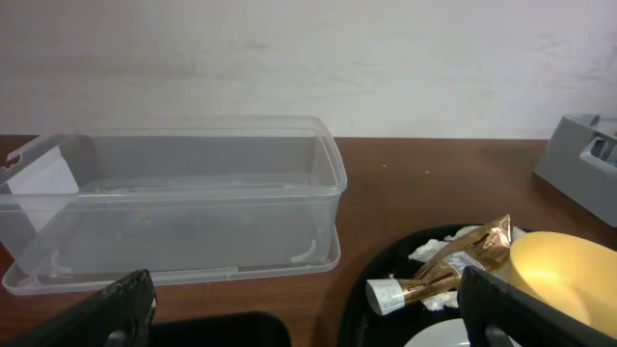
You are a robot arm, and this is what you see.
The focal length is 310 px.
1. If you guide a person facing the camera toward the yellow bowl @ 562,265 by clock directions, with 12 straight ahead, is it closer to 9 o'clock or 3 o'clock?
9 o'clock
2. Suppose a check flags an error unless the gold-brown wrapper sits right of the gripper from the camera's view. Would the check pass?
yes
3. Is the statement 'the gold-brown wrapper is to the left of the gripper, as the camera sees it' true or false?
false
